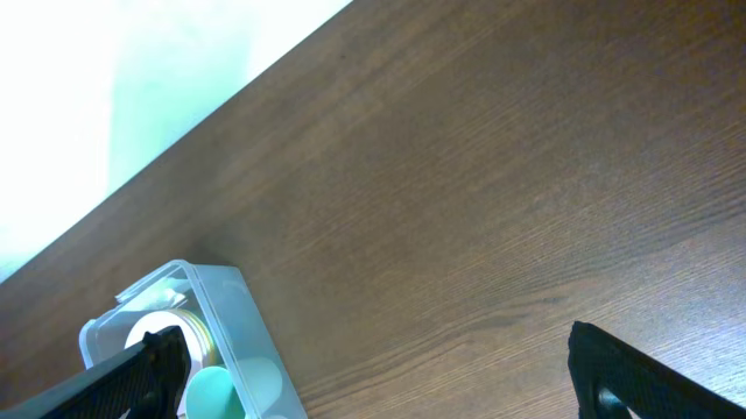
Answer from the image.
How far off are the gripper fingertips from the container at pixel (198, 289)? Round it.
Roughly 0.36 m.
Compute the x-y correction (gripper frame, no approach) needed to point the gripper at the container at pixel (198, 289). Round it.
Left: 0.18 m, then down: 0.17 m.
